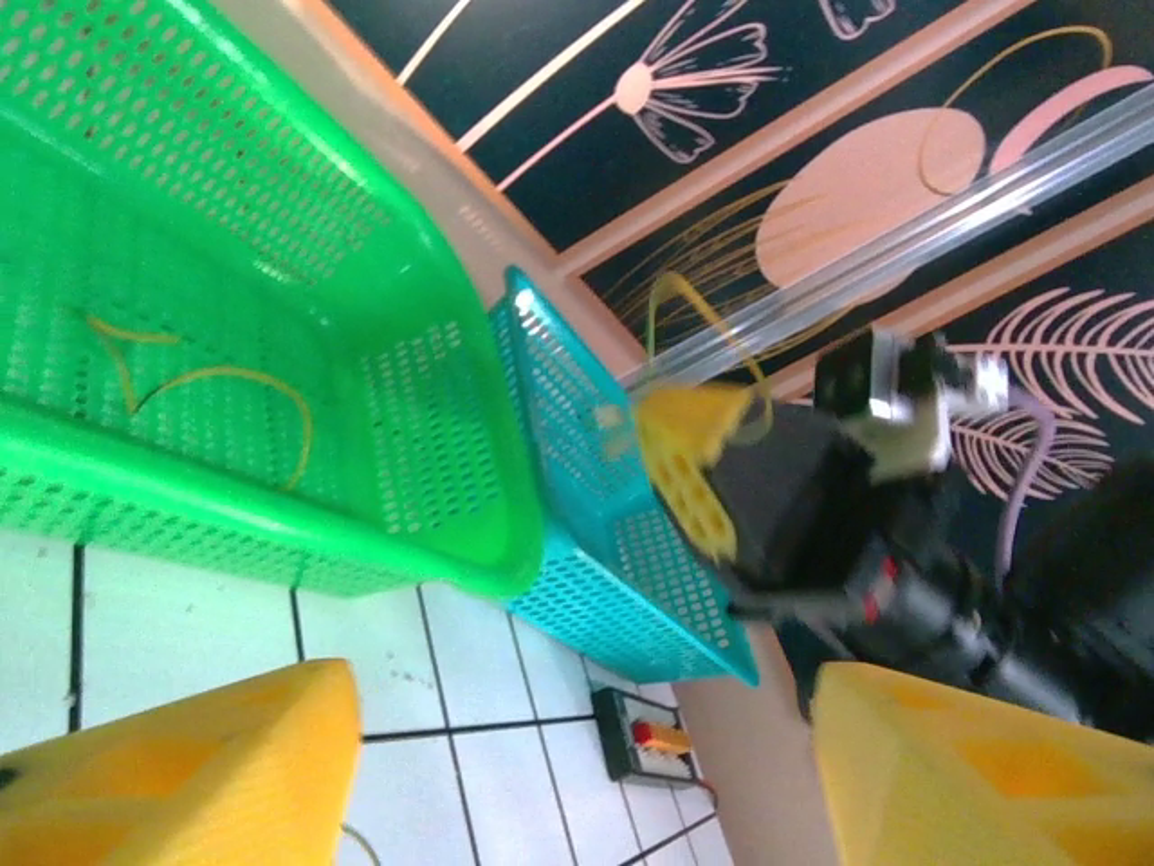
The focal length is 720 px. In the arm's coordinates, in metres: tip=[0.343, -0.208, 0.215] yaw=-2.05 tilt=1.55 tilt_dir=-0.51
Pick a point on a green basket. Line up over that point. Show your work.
Green basket: pixel (190, 208)
Where the gripper would land: below the image
Gap right in the image ~ -0.112 m
Gap up in the image ~ 0.322 m
Image right, in the arm's axes = (cos(yaw), sin(yaw)) = (cos(-2.05), sin(-2.05)) = (-0.461, -0.887)
Image up, in the arm's axes = (-sin(yaw), cos(yaw)) = (0.887, -0.461)
Move = gap right * image right + gap up * image up = -0.112 * (-0.461, -0.887) + 0.322 * (0.887, -0.461) = (0.337, -0.049) m
Goal = tip + move = (0.343, -0.208) + (0.337, -0.049) = (0.680, -0.257) m
Distance to move = sqrt(0.337**2 + (-0.049)**2) = 0.341 m
Already lined up (within 0.02 m)? 0.341 >= 0.02, so no
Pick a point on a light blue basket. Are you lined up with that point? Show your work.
Light blue basket: pixel (622, 594)
Where the gripper would land: below the image
Gap right in the image ~ 0.220 m
Gap up in the image ~ 0.298 m
Image right, in the arm's axes = (cos(yaw), sin(yaw)) = (cos(-2.05), sin(-2.05)) = (-0.461, -0.887)
Image up, in the arm's axes = (-sin(yaw), cos(yaw)) = (0.887, -0.461)
Move = gap right * image right + gap up * image up = 0.220 * (-0.461, -0.887) + 0.298 * (0.887, -0.461) = (0.163, -0.333) m
Goal = tip + move = (0.343, -0.208) + (0.163, -0.333) = (0.506, -0.541) m
Distance to move = sqrt(0.163**2 + (-0.333)**2) = 0.371 m
Lined up (within 0.02 m)? 0.371 >= 0.02, so no
